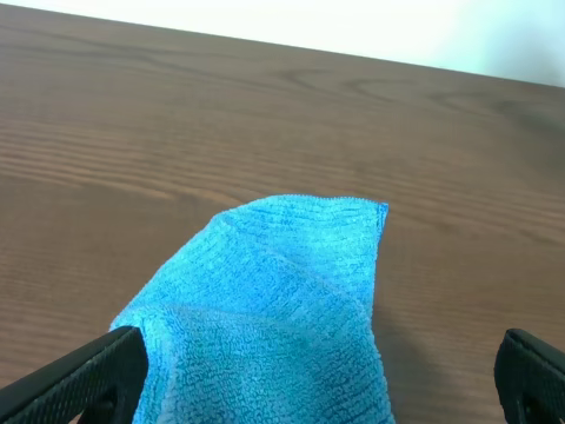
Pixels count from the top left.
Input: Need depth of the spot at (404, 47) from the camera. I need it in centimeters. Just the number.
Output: 57.2
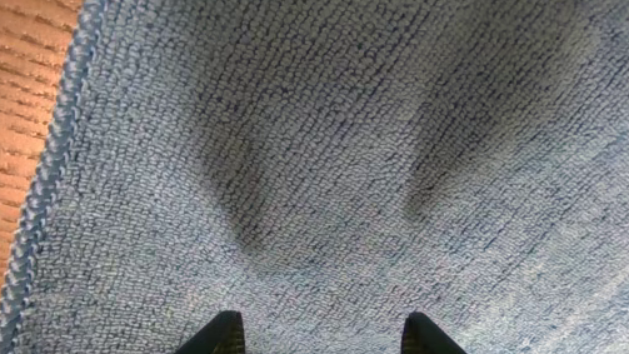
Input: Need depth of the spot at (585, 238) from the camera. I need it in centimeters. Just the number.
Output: 12.8
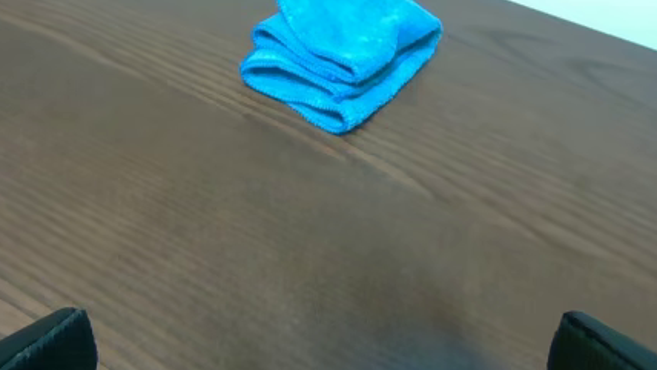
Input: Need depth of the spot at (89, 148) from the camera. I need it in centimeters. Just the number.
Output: 30.1
